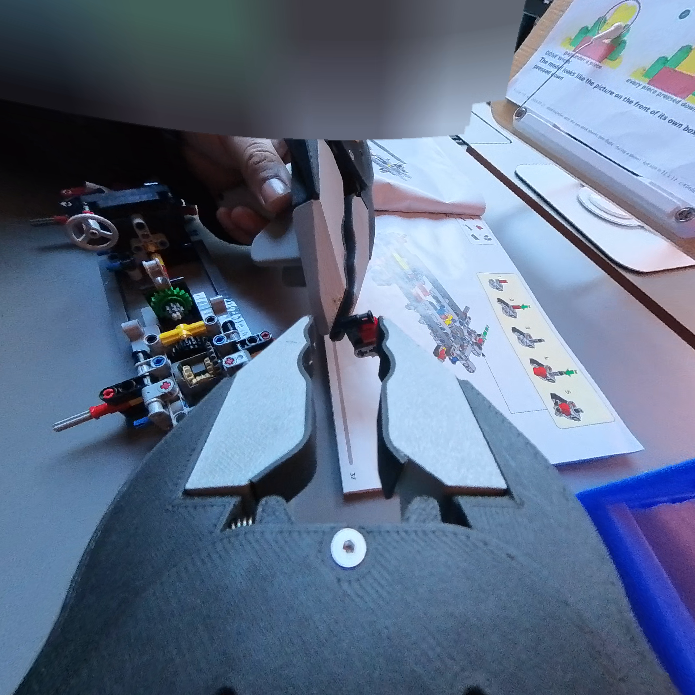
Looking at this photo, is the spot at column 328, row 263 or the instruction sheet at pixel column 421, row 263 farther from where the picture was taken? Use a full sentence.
Of the two, the spot at column 328, row 263 and the instruction sheet at pixel column 421, row 263, the farther is the instruction sheet at pixel column 421, row 263.
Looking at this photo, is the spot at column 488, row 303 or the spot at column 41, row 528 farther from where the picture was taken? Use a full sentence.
Of the two, the spot at column 488, row 303 and the spot at column 41, row 528, the farther is the spot at column 488, row 303.
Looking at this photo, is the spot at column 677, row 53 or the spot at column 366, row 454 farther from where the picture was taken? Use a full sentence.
Of the two, the spot at column 677, row 53 and the spot at column 366, row 454, the farther is the spot at column 677, row 53.
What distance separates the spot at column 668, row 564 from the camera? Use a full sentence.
The scene depth at the spot at column 668, row 564 is 0.157m.
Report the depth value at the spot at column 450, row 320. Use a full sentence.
The distance from the camera to the spot at column 450, row 320 is 0.234m.
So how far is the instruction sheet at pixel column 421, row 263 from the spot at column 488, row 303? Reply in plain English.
Straight-line distance, the instruction sheet at pixel column 421, row 263 to the spot at column 488, row 303: 0.068m.
